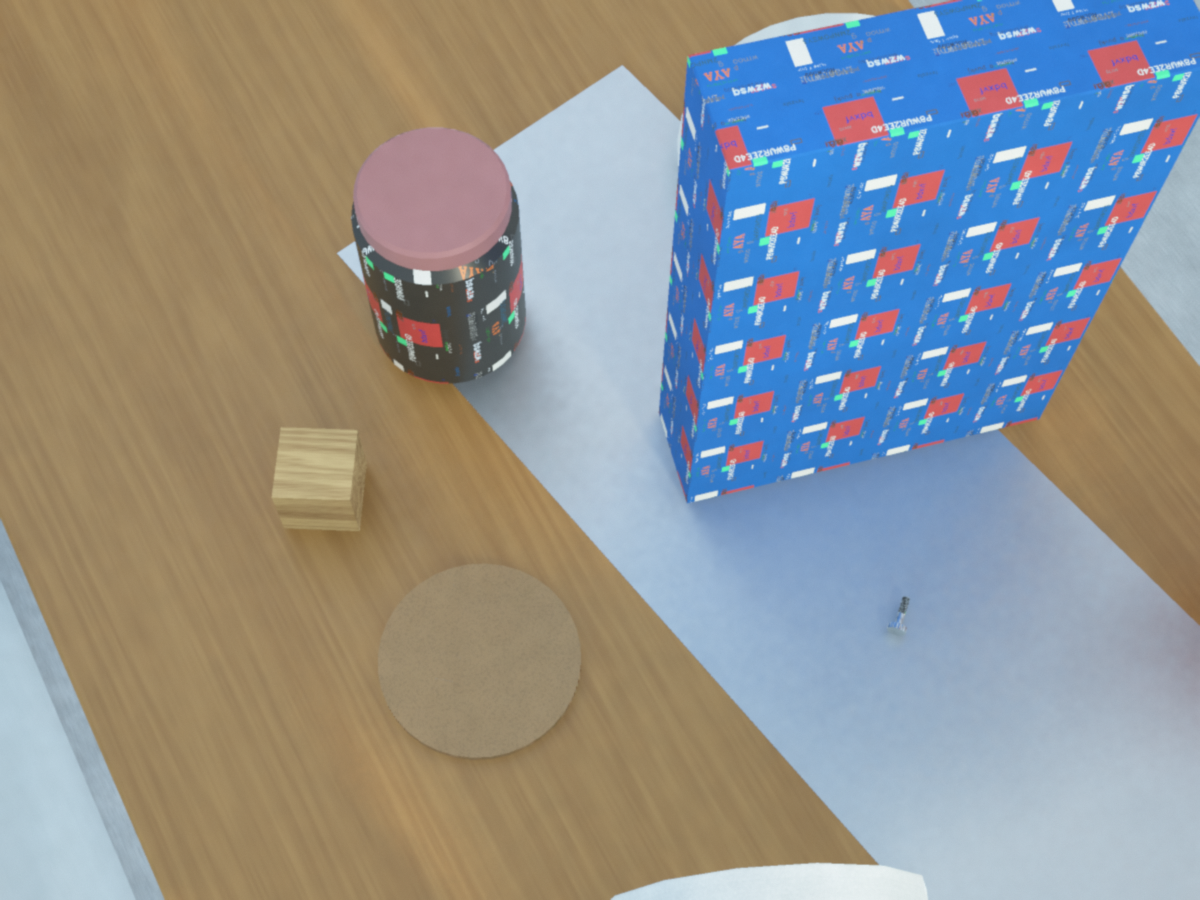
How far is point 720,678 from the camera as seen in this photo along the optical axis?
0.834m

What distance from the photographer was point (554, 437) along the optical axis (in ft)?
2.925

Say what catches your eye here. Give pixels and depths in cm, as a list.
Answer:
- coaster [479, 661]: 83.4 cm
- box [907, 224]: 67.7 cm

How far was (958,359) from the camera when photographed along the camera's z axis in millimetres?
804

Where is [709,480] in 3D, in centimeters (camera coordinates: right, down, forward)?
(5.5, 1.5, 85.5)

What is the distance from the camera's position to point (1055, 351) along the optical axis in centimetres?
82.5

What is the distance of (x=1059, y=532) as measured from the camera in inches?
34.23

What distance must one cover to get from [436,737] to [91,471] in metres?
0.234

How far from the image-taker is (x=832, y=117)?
0.620m

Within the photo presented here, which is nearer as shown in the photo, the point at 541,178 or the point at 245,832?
the point at 245,832

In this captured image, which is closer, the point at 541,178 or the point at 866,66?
the point at 866,66

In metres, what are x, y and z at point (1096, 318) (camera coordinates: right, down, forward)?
(0.271, -0.072, 0.926)

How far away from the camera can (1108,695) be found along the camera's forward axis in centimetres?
83.2

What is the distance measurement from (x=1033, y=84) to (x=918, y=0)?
1.653 m

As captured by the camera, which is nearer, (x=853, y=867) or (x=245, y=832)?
(x=853, y=867)

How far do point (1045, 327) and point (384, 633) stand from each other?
0.352 metres

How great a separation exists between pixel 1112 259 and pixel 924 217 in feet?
0.408

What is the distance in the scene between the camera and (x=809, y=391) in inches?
31.20
